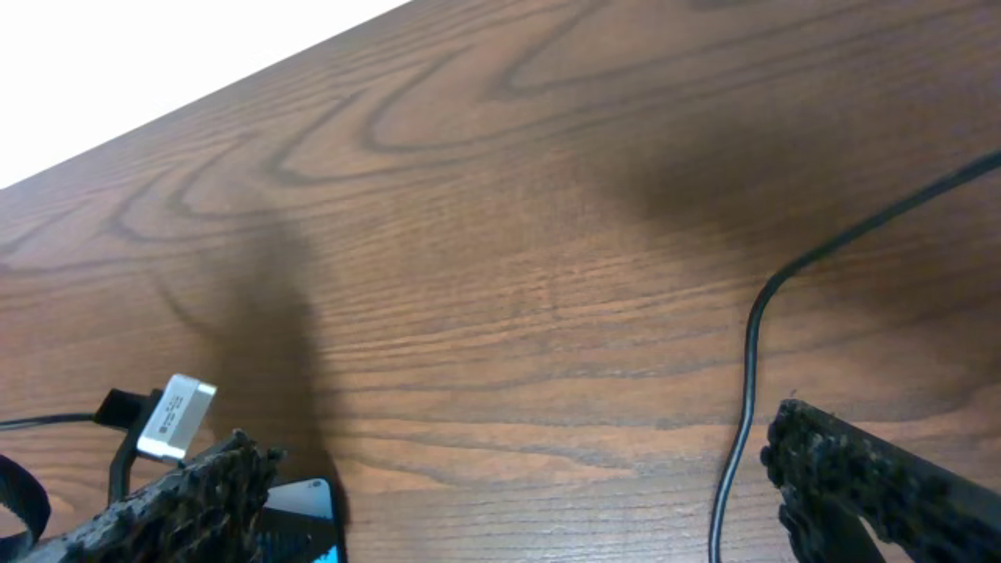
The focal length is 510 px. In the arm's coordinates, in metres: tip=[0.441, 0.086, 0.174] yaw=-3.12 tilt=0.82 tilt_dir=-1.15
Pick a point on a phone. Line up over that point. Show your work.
Phone: pixel (304, 498)
Where the gripper would land: (634, 452)
Gap right in the picture: about -0.197 m
Gap up in the picture: about -0.030 m
Picture right, in the arm's axes = (cos(yaw), sin(yaw)) = (cos(-3.12), sin(-3.12)) = (-1.000, -0.022)
Picture up, in the arm's axes = (-sin(yaw), cos(yaw)) = (0.022, -1.000)
Move = gap right * picture right + gap up * picture up = -0.197 * (-1.000, -0.022) + (-0.030) * (0.022, -1.000) = (0.196, 0.034) m
Goal = tip + move = (0.441, 0.086) + (0.196, 0.034) = (0.637, 0.120) m
Distance to move = sqrt(0.196^2 + 0.034^2) = 0.199 m
Lined up before moving (within 0.02 m)? 0.199 >= 0.02, so no
